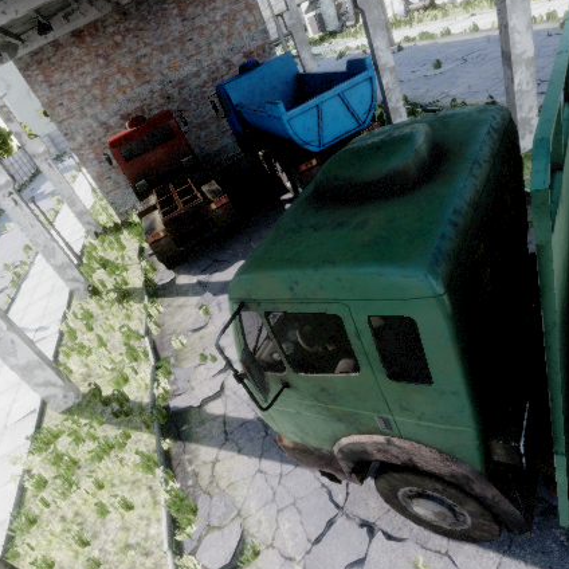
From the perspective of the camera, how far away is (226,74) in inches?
819

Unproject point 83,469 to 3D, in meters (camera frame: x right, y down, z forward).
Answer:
(-3.75, 3.48, 7.90)

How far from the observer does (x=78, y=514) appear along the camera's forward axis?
703 centimetres

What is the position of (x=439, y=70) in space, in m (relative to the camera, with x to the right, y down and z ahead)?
(7.25, -9.93, 20.52)

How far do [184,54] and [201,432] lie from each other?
59.9ft

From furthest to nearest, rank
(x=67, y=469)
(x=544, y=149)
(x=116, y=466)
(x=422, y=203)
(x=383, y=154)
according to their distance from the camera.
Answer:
(x=67, y=469), (x=116, y=466), (x=383, y=154), (x=422, y=203), (x=544, y=149)

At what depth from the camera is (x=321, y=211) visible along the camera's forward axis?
367 cm

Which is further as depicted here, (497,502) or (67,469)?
(67,469)

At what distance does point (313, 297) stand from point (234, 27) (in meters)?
20.9

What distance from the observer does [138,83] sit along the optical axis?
65.0 feet

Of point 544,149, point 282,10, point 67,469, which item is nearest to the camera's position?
point 544,149

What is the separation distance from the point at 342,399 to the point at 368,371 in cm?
56

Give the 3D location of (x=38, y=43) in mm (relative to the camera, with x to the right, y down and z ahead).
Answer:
(-9768, -9498, 17545)

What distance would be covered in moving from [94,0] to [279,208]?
11.8 meters

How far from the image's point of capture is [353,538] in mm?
4966

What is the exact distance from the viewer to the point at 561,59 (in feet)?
7.58

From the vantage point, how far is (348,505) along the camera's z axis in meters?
5.23

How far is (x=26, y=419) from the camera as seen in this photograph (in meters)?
10.1

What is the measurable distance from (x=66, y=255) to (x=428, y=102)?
14.8m

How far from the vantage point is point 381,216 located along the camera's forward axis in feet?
10.3

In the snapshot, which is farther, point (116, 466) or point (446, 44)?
point (446, 44)

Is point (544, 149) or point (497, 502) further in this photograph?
point (497, 502)

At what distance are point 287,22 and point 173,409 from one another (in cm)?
1876
